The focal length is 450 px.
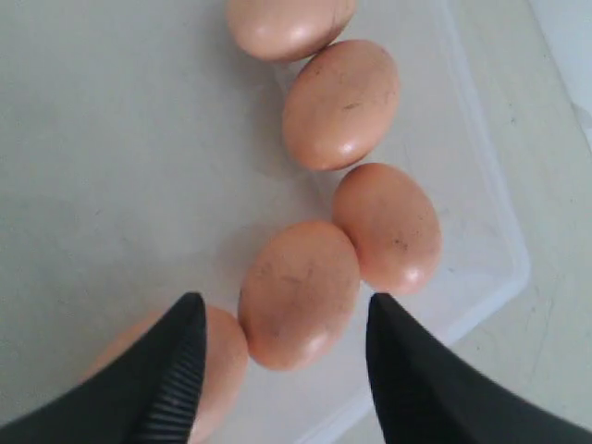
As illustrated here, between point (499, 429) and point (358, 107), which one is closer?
point (499, 429)

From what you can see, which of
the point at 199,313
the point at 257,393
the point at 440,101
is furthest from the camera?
the point at 440,101

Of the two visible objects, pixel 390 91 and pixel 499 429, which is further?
pixel 390 91

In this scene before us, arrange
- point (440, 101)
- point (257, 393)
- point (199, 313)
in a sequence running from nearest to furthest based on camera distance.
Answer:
point (199, 313), point (257, 393), point (440, 101)

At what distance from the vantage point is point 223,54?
196 mm

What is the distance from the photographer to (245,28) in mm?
162

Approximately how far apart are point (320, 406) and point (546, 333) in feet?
0.560

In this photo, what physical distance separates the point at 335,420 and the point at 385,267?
89 millimetres

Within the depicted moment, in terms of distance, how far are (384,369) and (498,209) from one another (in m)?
0.204

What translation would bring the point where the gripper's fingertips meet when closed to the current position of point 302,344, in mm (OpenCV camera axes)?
(3, 10, 29)

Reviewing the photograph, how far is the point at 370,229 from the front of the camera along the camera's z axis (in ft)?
0.588

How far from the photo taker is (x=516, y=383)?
0.278 meters

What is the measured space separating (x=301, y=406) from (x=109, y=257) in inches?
4.23

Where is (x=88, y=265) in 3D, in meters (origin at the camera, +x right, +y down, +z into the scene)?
(-0.075, 0.017, 0.167)

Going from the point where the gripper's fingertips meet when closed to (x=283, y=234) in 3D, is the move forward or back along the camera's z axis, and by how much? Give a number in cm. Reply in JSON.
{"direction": "forward", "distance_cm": 4.7}

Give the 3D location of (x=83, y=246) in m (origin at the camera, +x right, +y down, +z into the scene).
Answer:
(-0.077, 0.011, 0.167)

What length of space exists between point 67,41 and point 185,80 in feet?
0.145

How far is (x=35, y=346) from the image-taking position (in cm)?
15.7

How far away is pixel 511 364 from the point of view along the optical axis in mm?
280

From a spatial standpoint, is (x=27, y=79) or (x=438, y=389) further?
(x=27, y=79)

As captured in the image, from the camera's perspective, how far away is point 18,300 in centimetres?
15.6

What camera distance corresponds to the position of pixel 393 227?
179 mm

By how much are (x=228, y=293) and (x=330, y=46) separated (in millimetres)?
107

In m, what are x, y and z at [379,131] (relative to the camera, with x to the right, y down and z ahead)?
(0.032, -0.032, 0.174)

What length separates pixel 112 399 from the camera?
0.072m

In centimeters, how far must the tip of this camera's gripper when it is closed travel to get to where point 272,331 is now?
3.1

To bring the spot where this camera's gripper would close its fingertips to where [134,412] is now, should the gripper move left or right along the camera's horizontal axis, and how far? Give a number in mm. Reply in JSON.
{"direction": "left", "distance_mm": 23}
